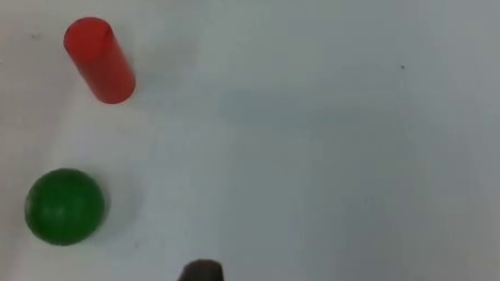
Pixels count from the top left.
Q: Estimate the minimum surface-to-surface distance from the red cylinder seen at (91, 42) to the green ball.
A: 0.056 meters
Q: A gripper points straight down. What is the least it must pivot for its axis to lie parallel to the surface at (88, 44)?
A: 85°
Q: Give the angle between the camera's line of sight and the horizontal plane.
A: 66°
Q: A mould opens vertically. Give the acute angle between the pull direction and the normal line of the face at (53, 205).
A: 19°
